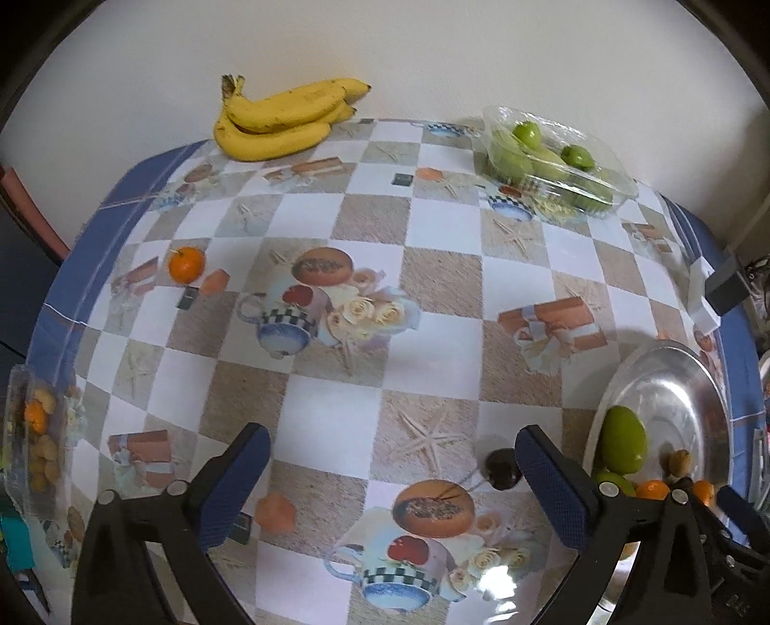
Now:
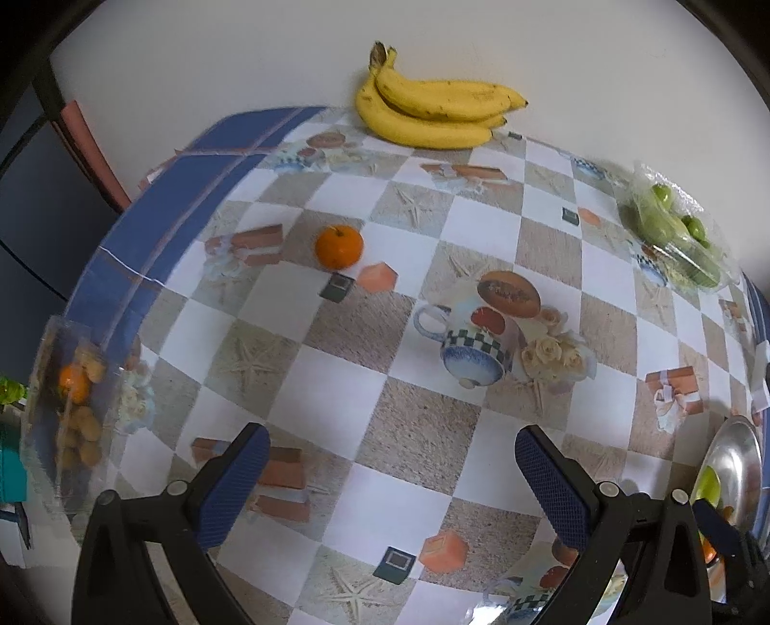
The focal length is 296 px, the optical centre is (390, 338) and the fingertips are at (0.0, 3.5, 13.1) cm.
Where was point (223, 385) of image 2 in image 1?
[122, 390]
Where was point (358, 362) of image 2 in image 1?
[198, 353]
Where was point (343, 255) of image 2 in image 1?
[186, 271]
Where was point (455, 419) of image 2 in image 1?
[268, 388]
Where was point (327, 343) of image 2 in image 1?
[179, 343]
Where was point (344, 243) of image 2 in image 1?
[184, 261]
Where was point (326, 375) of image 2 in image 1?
[179, 368]
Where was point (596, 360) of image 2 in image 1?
[420, 310]
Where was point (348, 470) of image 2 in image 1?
[195, 441]
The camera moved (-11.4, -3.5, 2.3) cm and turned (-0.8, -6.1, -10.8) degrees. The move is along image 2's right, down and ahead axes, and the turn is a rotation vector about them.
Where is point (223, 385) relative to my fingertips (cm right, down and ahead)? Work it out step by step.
Match in image 1: (122, 390)
Lens distortion: too large to triangulate
Depth by eye ≈ 19.8 cm
Right of the camera ≈ -12.7 cm
Down from the camera ≈ 3.6 cm
Offset = (right, down, depth) - fingertips = (-12.7, 3.6, 19.8) - (0.0, 3.5, 13.1) = (-12.7, 0.1, 6.7) cm
Between the fingers? no
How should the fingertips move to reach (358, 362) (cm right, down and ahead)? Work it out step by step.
Match in image 1: (198, 353)
Lens distortion: too large to triangulate
Depth by eye ≈ 20.2 cm
Right of the camera = (x - centre x) · depth / focal length = (358 - 390) · 20.2 / 296 = -2.2 cm
Down from the camera = (y - centre y) · depth / focal length = (362 - 338) · 20.2 / 296 = 1.6 cm
Offset = (right, down, depth) - fingertips = (-2.2, 1.6, 20.2) - (0.0, 3.5, 13.1) = (-2.2, -1.9, 7.1) cm
Between the fingers? no
